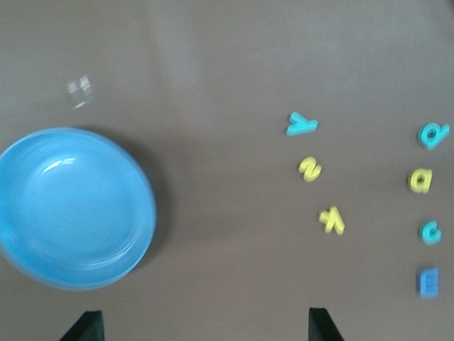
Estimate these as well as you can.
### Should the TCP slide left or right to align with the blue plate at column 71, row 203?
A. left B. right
A.

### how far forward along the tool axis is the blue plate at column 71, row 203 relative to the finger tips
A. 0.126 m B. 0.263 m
B.

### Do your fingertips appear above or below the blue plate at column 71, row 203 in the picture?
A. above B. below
B.

